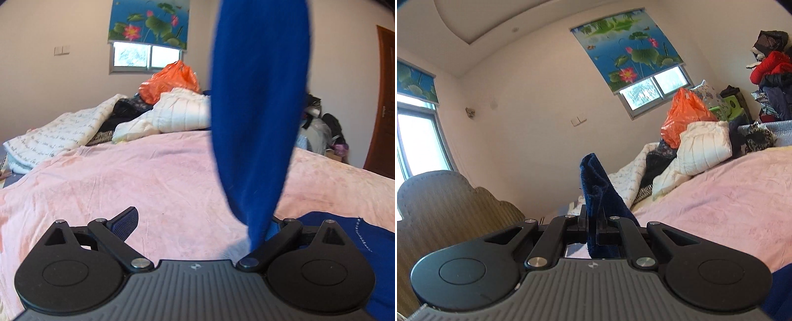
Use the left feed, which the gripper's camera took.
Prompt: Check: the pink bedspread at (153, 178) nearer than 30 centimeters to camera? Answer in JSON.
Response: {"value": false}

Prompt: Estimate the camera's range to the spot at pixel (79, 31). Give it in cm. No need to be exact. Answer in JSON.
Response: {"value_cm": 127}

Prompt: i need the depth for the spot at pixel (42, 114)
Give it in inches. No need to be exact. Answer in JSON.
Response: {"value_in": 52}

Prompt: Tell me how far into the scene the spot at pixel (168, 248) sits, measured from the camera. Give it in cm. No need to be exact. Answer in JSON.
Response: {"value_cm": 24}

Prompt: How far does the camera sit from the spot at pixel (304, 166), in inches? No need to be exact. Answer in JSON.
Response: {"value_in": 20}

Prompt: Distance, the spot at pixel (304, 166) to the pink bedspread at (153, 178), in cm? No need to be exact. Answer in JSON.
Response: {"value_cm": 46}

